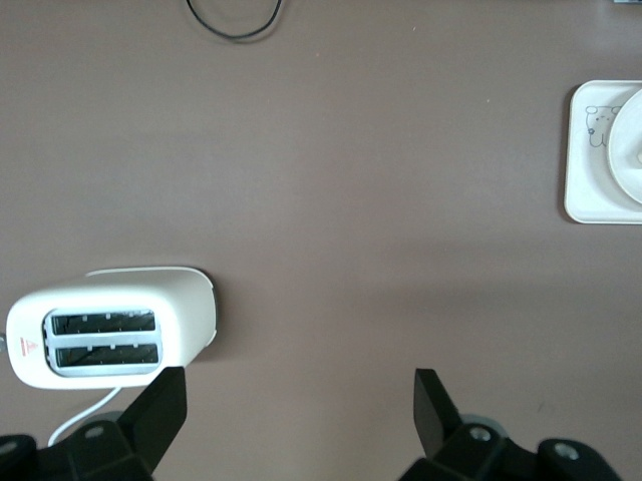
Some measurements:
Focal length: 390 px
What's the depth to pixel column 316, row 454? Reply in plain English.
=> 65.2 cm, roughly.
The glossy white toaster seen at column 113, row 327 further away than pixel column 266, row 441?
=> No
Quick sanity check: pixel column 398, row 89 more than 80 cm out from the camera?
=> No
Say which is nearer to the lens: pixel column 473, row 307 or pixel column 424, row 389. Reply in plain English.
=> I'd say pixel column 424, row 389.
Is pixel column 190, row 286 more than 26 cm from where the picture was taken?
=> Yes
